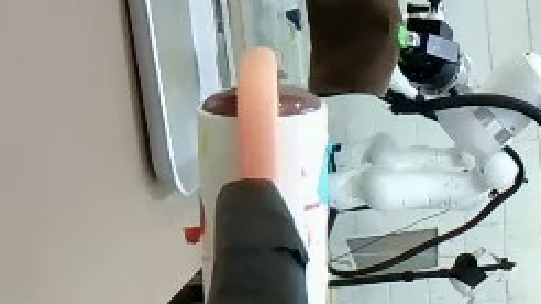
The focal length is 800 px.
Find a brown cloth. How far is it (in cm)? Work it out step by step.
Position in the image: (355, 12)
Endpoints: (311, 33), (396, 29)
Apparent span = sqrt((396 - 311)^2 + (33 - 29)^2) = 85 px
Real span ≈ 10.4 cm
Distance = focal length * real span / apparent span = 800 * 10.4 / 85 = 97.9 cm
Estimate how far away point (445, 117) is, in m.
1.120
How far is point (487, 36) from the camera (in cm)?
358.1
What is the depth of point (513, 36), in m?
3.539
